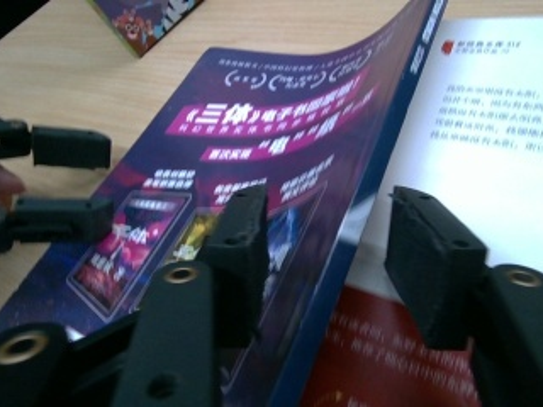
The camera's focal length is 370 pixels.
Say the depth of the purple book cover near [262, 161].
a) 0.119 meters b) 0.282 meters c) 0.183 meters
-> c) 0.183 meters
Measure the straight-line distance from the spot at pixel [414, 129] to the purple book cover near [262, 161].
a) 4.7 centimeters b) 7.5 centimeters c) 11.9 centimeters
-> b) 7.5 centimeters
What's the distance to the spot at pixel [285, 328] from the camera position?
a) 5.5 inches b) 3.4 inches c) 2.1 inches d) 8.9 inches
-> b) 3.4 inches
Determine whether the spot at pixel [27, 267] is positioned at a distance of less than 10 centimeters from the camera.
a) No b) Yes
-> a) No
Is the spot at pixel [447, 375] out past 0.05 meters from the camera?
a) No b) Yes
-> b) Yes
